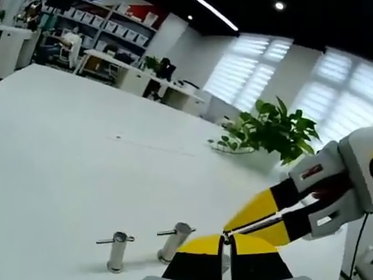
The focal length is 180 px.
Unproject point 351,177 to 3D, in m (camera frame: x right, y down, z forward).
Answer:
(0.144, 0.031, 0.110)

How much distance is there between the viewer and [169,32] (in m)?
4.760

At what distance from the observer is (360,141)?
9.3cm

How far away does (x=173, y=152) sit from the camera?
1.785ft

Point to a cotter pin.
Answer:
(262, 222)

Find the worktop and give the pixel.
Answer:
(41, 169)

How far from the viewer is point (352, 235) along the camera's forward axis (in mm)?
1306

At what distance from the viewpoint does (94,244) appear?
176mm

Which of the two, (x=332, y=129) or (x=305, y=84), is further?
(x=305, y=84)

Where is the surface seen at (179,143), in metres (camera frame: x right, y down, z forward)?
(-0.024, 0.010, 0.647)

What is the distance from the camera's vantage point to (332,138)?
6.050ft

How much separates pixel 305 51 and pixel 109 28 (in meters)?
4.635

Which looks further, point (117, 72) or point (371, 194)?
point (117, 72)

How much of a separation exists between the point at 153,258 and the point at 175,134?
53.0cm

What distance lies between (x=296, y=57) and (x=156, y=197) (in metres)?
3.369

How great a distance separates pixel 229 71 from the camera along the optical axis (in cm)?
396.5

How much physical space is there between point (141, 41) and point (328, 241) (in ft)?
17.915

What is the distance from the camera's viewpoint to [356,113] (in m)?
1.618

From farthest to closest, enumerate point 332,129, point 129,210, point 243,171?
point 332,129 → point 243,171 → point 129,210
